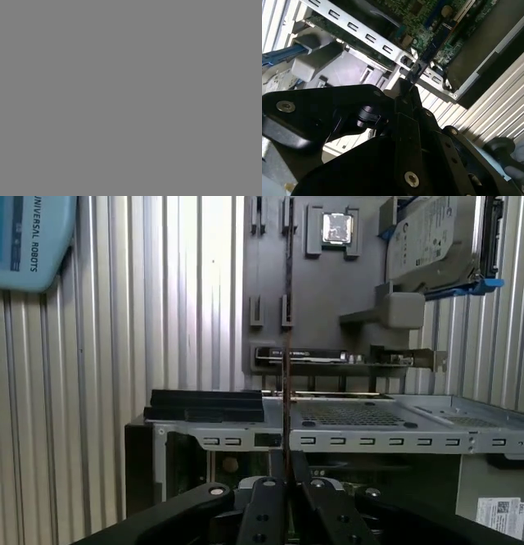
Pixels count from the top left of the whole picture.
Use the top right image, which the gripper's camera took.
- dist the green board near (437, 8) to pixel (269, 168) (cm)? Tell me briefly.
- The green board near (437, 8) and pixel (269, 168) are 33.9 centimetres apart.
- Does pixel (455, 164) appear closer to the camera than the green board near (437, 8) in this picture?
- yes
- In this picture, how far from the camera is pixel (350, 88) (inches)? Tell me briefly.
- Pixel (350, 88) has a depth from the camera of 4.2 inches.
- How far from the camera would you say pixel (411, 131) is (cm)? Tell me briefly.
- The z-distance from the camera to pixel (411, 131) is 8.9 centimetres.
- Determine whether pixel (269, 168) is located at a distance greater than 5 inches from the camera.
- no
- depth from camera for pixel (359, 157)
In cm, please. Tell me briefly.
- Looking through the camera, pixel (359, 157) is about 7.2 centimetres away.
